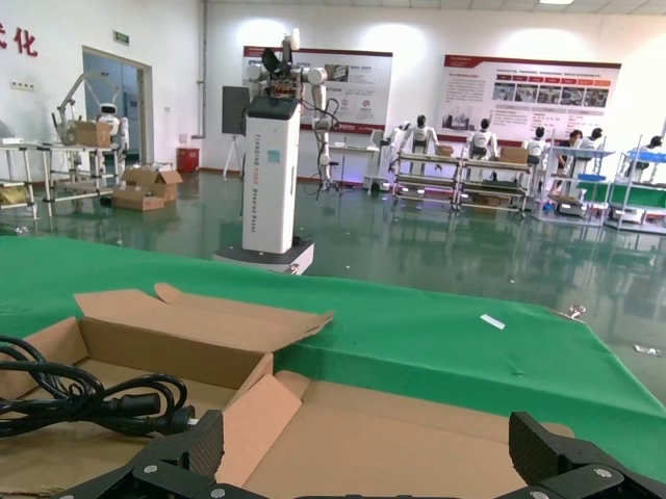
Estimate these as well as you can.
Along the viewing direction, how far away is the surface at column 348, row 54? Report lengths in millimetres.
6147 millimetres
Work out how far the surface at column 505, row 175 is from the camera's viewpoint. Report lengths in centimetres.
576.8 centimetres
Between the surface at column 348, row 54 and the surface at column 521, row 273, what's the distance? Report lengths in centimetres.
440.7 centimetres
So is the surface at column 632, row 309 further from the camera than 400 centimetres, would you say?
nope
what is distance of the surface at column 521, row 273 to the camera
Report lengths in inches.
134.9 inches
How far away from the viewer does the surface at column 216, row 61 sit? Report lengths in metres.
6.592 metres
